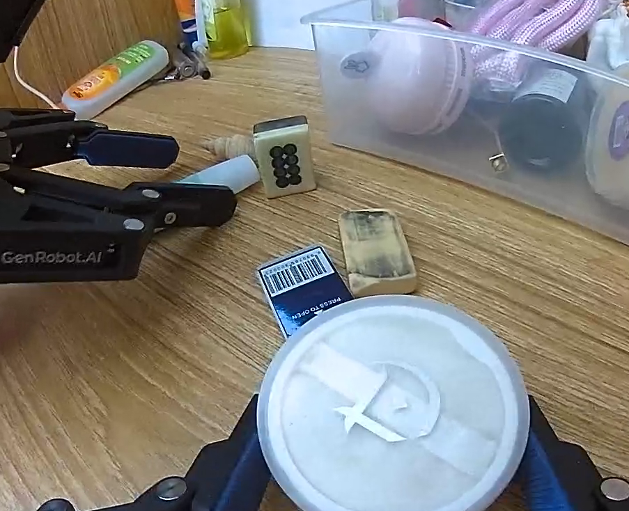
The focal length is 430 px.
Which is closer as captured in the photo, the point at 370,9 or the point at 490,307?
the point at 490,307

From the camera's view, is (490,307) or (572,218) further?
(572,218)

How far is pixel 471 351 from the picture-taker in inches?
3.93

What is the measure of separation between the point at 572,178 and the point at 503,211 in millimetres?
36

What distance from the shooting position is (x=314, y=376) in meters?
0.102

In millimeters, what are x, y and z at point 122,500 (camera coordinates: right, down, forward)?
(-65, 74, 112)

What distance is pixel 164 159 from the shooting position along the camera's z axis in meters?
0.229

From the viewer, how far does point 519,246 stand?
16.3 centimetres

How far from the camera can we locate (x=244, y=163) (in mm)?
209

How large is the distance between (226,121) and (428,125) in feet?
0.483

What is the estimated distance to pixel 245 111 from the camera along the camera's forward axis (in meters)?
0.285

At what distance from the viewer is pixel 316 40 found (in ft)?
0.625

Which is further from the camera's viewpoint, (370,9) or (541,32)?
(370,9)

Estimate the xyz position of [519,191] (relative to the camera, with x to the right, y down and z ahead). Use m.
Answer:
(0.091, -0.030, 0.177)

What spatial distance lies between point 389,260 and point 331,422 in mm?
74

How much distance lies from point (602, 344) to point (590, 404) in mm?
26

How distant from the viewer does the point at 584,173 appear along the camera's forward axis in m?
0.147

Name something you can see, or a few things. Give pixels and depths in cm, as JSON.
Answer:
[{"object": "round powder case", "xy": [393, 422], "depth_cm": 9.0}]
